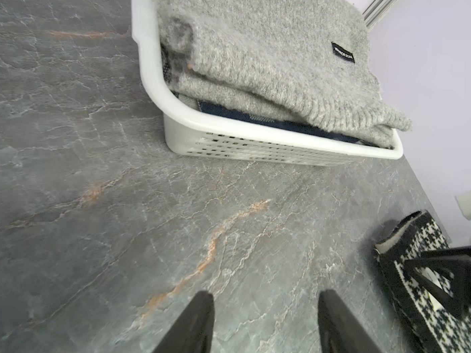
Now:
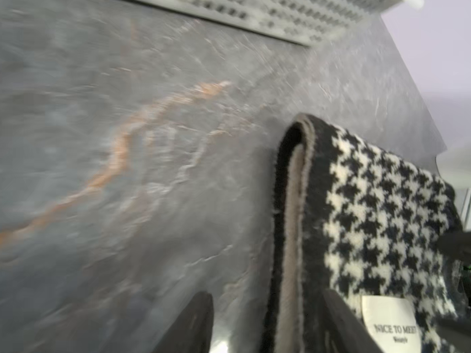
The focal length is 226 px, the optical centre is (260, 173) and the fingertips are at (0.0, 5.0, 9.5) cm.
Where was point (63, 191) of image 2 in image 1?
[187, 272]
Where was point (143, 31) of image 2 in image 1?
[226, 173]
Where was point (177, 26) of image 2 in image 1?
[244, 166]
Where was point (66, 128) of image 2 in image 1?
[189, 236]
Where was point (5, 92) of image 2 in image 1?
[168, 218]
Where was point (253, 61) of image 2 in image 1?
[286, 182]
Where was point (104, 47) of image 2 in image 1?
[208, 187]
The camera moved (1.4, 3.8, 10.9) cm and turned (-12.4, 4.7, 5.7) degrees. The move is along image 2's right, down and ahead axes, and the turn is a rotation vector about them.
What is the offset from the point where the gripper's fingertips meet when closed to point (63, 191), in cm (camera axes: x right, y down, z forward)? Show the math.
In image 1: (187, 272)
Lens distortion: small
Without the rotation = (187, 272) rotated by (12.4, -4.7, -5.7) degrees = (179, 227)
Shift in x = 179 − 63 = 116 px
Pixels from centre = 179 − 260 = -81 px
Depth = (focal length × move right − pixels from centre × move ahead) / shift = (226 × 1.4 − (-81) × 10.9) / 116 = (316.4 − (-882.9)) / 116 = 1199.3 / 116 = 10.3 cm
Right of the camera = (x − centre x) × depth / focal length = (63 − 260) × 10.3 / 226 = -9.0 cm
Down from the camera = (y − centre y) × depth / focal length = (191 − 173) × 10.3 / 226 = 0.8 cm
Offset = (right, down, depth) − fingertips = (-9.0, 0.8, 10.3) − (0.0, 5.0, 9.5) = (-9.0, -4.2, 0.8) cm
Would closing now pinch that exact spot? no
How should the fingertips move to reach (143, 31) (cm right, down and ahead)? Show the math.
In image 1: (226, 173)
Lens distortion: small, but non-square pixels can throw off triangulation
Depth by eye ≈ 15.5 cm
Right of the camera ≈ -8.1 cm
Down from the camera ≈ -9.2 cm
Offset = (right, down, depth) − fingertips = (-8.1, -9.2, 15.5) − (0.0, 5.0, 9.5) = (-8.1, -14.2, 6.0) cm
Would closing now pinch that exact spot? no
